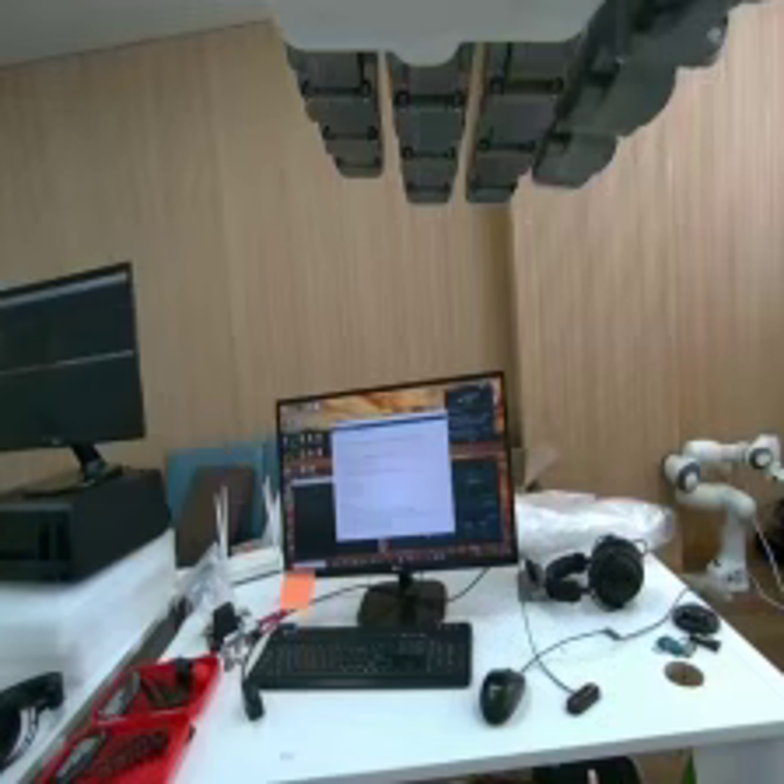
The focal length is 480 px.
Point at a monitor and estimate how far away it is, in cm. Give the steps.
Position in the image: (407, 481)
Edge pixels: (284, 507), (511, 490)
Apparent span = sqrt((511 - 284)^2 + (507 - 490)^2) = 228 px
Real span ≈ 51.8 cm
Depth = focal length * real span / apparent span = 480 * 51.8 / 228 = 109.1 cm
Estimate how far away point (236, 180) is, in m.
2.673
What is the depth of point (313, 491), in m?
1.112
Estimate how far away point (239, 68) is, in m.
2.652
